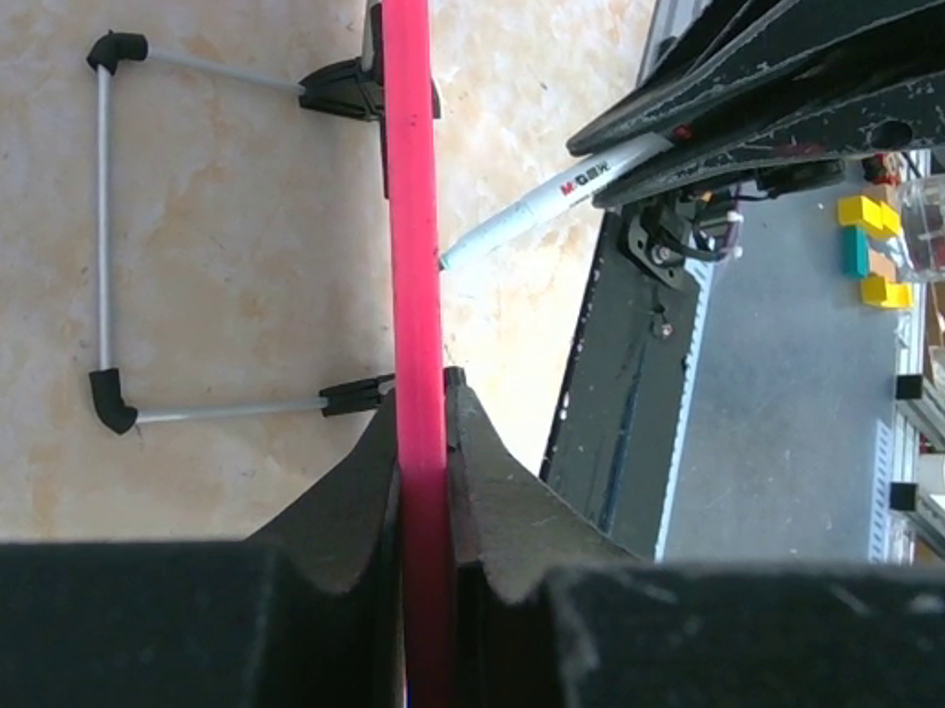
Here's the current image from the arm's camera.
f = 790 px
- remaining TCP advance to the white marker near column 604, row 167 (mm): 94
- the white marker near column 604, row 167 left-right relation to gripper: right
